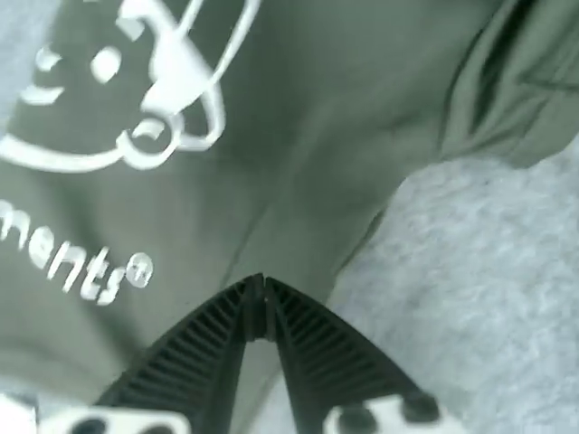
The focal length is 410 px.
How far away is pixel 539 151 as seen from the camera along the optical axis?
16.2 cm

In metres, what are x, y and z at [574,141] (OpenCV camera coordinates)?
(0.113, -0.030, 0.161)

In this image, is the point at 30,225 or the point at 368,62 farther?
the point at 30,225

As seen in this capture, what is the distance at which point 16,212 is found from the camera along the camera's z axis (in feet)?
0.59

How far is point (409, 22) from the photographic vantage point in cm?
15.6

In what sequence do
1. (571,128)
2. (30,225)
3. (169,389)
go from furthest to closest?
(30,225) → (571,128) → (169,389)

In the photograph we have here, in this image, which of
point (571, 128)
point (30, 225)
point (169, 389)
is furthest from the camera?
point (30, 225)

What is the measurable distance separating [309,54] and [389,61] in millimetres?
31

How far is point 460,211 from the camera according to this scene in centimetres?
17.0

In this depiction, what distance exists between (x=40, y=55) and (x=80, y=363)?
0.14m

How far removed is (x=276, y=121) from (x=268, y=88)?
0.043 ft

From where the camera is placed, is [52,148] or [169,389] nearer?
[169,389]

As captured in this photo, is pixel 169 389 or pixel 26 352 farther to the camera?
pixel 26 352

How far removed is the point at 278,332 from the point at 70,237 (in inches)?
4.62

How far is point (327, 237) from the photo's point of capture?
0.17m

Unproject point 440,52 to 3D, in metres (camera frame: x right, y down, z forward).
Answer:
(0.058, -0.063, 0.157)

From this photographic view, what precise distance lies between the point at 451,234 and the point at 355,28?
3.63 inches

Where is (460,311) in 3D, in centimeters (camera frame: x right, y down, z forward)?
(7.6, 4.1, 18.0)

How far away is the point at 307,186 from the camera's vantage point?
0.17 m

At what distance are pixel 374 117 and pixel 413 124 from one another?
16 millimetres

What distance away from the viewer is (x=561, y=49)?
146 millimetres

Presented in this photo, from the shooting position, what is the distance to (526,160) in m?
0.16

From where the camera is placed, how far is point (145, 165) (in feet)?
0.56
